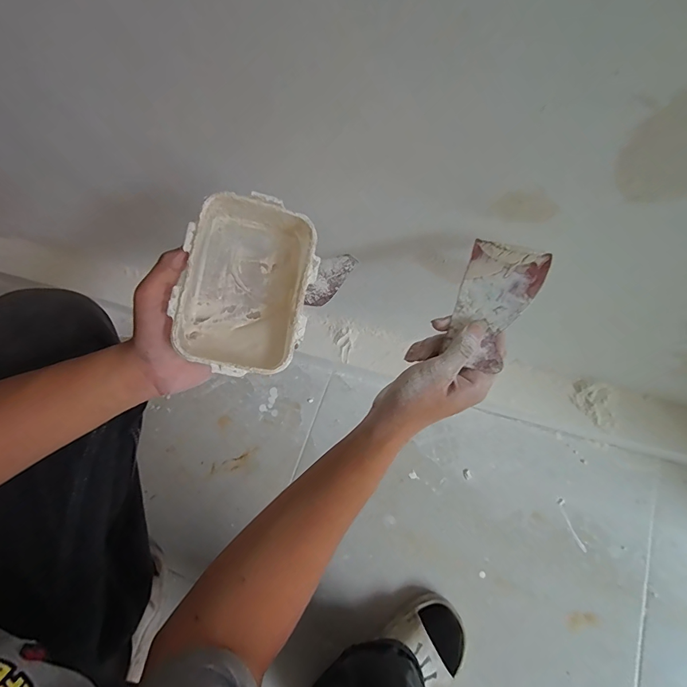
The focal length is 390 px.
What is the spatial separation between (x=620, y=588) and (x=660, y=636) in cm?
8.0

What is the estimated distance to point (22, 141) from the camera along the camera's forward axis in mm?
602

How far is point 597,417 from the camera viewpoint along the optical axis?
0.65m

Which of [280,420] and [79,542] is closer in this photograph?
[79,542]

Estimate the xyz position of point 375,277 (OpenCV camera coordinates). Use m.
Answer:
(0.058, -0.117, 0.702)

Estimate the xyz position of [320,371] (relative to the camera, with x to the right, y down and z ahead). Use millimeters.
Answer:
(-45, 56, 776)

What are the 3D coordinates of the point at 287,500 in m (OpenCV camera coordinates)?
(-0.053, 0.146, 0.366)

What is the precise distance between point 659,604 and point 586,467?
21.8 cm

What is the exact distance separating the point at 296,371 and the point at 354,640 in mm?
447

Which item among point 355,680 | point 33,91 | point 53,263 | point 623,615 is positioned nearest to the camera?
point 355,680

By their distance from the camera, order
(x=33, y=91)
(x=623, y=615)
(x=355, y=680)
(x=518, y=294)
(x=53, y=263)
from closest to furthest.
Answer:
1. (x=518, y=294)
2. (x=355, y=680)
3. (x=33, y=91)
4. (x=623, y=615)
5. (x=53, y=263)

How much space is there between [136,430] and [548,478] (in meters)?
0.66

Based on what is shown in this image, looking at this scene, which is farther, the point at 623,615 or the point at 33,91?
the point at 623,615

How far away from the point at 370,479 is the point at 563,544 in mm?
505

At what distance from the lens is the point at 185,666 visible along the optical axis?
0.916 ft

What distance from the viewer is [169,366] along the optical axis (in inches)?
13.06

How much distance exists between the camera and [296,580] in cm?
32.9

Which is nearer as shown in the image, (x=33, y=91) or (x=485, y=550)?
(x=33, y=91)

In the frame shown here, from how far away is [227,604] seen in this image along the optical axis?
1.037 feet

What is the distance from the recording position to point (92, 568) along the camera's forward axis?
0.39m

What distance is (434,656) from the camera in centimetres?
56.0

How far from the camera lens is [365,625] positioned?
0.60 metres

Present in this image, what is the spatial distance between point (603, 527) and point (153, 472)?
2.586ft
